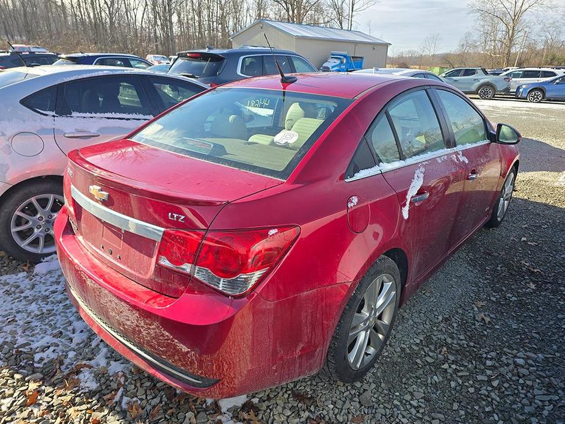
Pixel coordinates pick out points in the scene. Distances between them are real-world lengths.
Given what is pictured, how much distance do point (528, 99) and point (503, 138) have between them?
69.1 feet

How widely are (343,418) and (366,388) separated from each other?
10.7 inches

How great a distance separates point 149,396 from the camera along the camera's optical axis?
7.07ft

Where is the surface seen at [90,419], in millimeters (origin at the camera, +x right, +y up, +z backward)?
(-983, -1060, -2029)

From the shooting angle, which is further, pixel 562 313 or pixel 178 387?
pixel 562 313

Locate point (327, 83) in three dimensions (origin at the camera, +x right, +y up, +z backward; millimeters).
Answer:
(300, 866, -2676)

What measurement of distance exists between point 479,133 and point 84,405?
3.58 meters

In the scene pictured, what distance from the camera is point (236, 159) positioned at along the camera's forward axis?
2096mm

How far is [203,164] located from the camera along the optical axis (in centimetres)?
203

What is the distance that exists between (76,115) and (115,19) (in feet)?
164

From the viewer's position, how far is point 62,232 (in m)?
2.30

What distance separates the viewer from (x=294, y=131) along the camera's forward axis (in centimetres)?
227

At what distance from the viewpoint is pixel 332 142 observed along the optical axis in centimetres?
202

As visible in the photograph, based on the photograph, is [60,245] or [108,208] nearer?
[108,208]

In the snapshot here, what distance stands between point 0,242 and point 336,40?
33294 millimetres

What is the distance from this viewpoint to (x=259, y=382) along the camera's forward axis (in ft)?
5.73

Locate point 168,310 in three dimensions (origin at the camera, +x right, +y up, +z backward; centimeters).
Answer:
(-47, -40, -162)

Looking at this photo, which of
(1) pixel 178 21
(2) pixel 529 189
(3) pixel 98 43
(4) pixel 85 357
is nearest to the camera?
(4) pixel 85 357

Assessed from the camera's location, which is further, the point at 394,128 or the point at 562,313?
the point at 562,313

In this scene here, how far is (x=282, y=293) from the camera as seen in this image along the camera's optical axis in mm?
1646

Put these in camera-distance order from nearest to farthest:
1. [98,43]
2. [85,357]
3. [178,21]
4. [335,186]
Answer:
[335,186] → [85,357] → [98,43] → [178,21]

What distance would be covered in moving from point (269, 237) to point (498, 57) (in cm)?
5165

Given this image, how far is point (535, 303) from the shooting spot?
3188 mm
